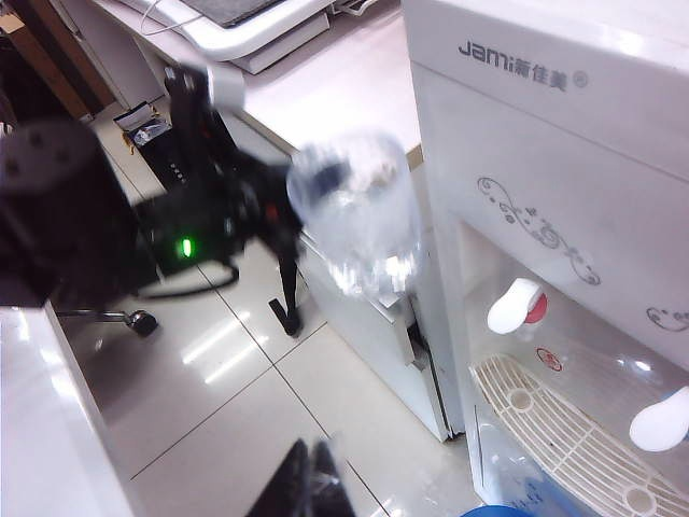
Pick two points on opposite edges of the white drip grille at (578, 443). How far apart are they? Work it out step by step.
Actual size ≈ 6.3 cm
Endpoints: (552, 476), (595, 422)
Size in pixels = √((595 - 552)² + (476 - 422)²) = 69 px
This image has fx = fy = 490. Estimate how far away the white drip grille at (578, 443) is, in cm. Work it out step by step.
Depth = focal length · actual size / size in pixels = 490 · 6.3 / 69 = 44.7 cm
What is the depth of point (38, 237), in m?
0.252
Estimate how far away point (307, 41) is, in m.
0.659
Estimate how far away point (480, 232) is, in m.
0.321
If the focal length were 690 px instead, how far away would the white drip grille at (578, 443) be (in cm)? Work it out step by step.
Depth = focal length · actual size / size in pixels = 690 · 6.3 / 69 = 63.0 cm
